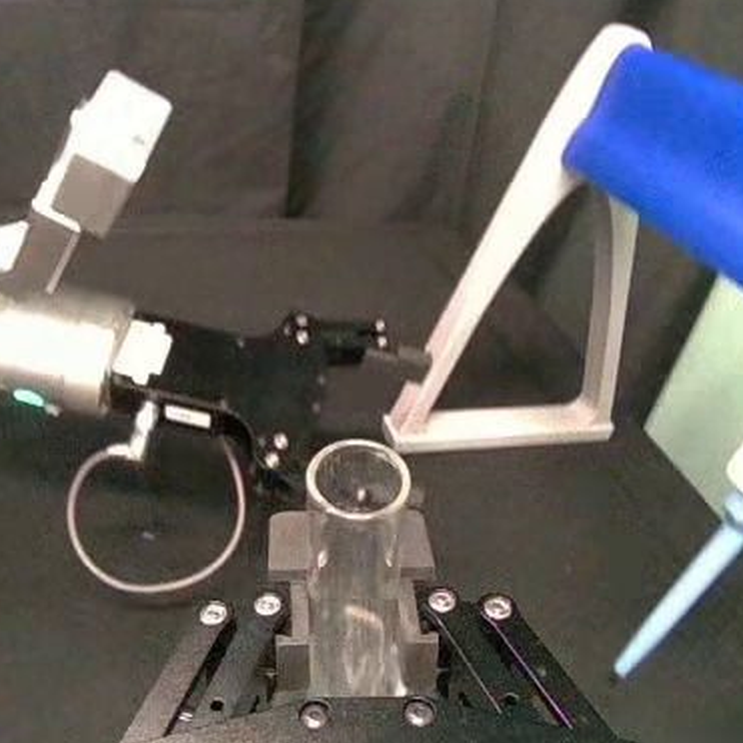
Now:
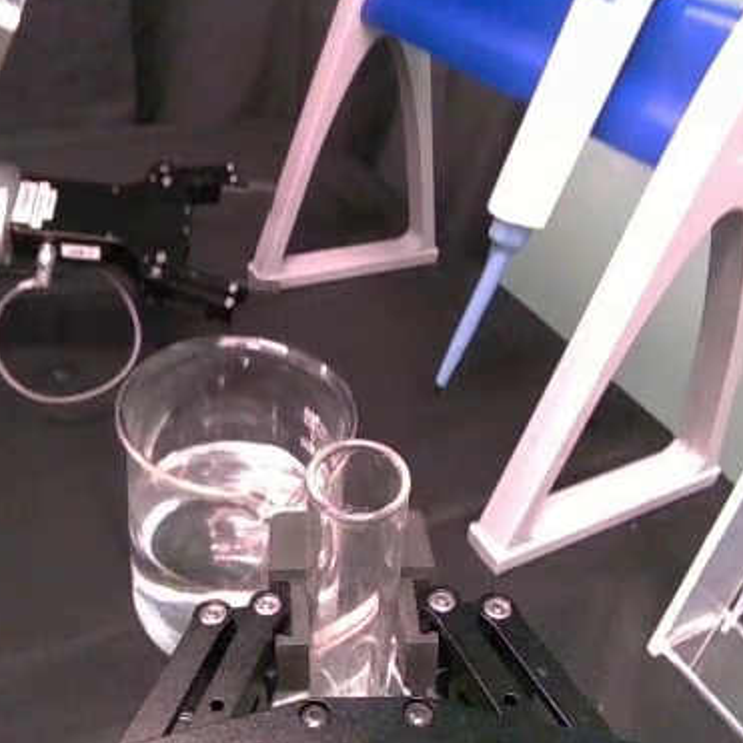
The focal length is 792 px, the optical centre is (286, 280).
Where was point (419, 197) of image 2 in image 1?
[600, 361]
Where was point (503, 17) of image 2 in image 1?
out of view
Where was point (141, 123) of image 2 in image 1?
[288, 216]
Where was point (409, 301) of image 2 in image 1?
[573, 492]
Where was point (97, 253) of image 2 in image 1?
[206, 421]
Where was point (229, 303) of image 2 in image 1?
hidden
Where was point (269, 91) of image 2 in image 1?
[433, 194]
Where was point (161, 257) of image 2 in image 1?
[280, 441]
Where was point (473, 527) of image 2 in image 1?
out of view
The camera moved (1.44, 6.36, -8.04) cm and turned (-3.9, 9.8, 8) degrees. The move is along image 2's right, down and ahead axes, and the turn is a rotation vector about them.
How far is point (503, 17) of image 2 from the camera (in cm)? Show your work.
Same point in image 1: out of view, so can't triangulate
Depth ≈ 41.4 cm
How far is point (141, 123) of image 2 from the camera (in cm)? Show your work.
Same point in image 1: (288, 216)
Lens distortion: small
Corrected for the turn = (288, 216) rotated by (3.9, -9.8, -8) degrees = (138, 170)
Disparity in y = 170 − 123 = 47 px
Pixels from centre = 170 − 280 = -110 px
Depth = (focal length × move down − pixels from centre × move ahead) ÷ disparity = (792 × 6.36 − (-110) × (-8.04)) ÷ 47 = (5037.12 − 884.4) ÷ 47 = 4152.72 ÷ 47 = 88.4 cm
